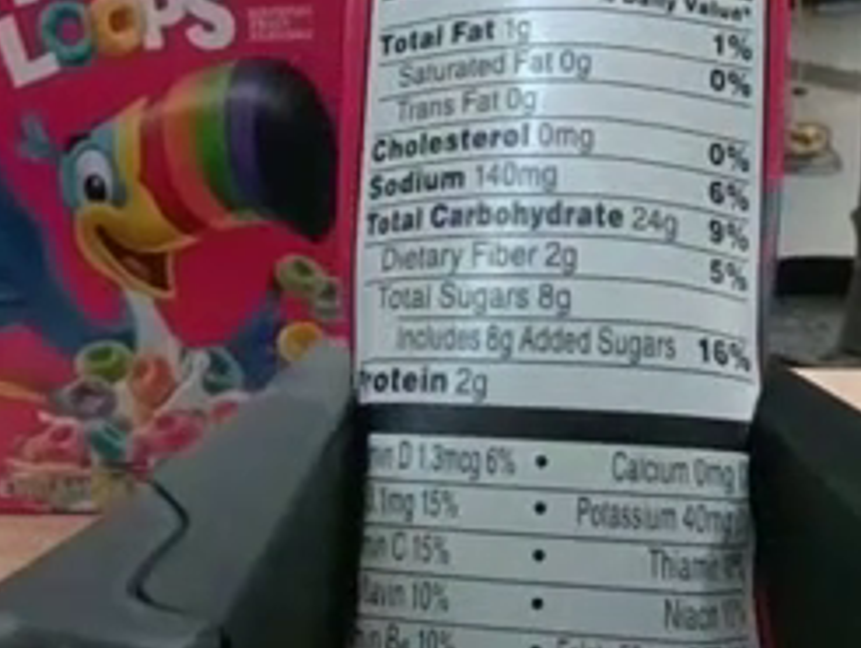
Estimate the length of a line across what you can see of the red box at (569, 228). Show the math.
Real span ≈ 3.2 cm
Edge pixels: (360, 226), (769, 230)
Span in pixels = √((769 - 360)² + (230 - 226)²) = 409 px
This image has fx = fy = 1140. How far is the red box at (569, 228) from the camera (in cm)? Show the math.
Depth = focal length × real span / span in pixels = 1140 × 3.2 / 409 = 8.9 cm
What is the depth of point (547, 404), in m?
0.09
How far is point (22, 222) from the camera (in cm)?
20.0
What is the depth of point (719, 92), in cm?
9.0
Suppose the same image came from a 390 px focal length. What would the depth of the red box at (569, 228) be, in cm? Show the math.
Depth = focal length × real span / span in pixels = 390 × 3.2 / 409 = 3.1 cm
